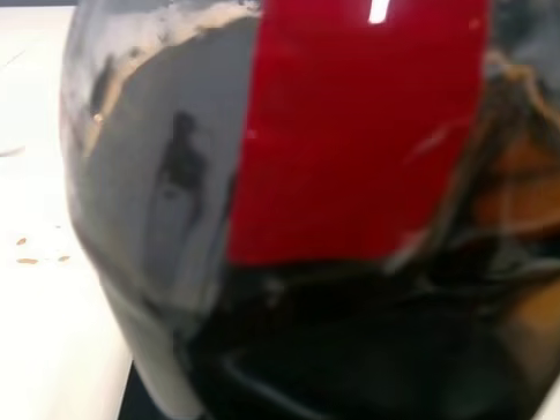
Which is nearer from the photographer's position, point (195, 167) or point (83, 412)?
point (195, 167)

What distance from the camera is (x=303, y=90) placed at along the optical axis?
13.7 cm

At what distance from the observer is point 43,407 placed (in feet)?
0.50

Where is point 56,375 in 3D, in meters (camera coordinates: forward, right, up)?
(0.161, -0.082, -0.061)

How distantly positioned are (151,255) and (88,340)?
0.282 ft

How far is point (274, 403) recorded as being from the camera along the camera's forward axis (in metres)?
0.09

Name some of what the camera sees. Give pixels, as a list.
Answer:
- dark drink (340, 379)

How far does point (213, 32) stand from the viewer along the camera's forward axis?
136 mm

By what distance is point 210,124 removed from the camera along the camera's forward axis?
11.4 centimetres

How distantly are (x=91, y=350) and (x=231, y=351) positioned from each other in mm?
104

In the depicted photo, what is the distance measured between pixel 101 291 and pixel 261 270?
0.12m

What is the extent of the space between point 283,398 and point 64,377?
11.1 centimetres

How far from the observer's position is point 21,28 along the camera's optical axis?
486 millimetres

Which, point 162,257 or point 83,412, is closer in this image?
point 162,257

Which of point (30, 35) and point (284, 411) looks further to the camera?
point (30, 35)

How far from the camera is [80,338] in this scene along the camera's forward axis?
0.571 ft

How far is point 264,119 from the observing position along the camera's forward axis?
0.12 meters

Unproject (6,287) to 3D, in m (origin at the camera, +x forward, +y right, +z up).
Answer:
(0.192, -0.121, -0.035)
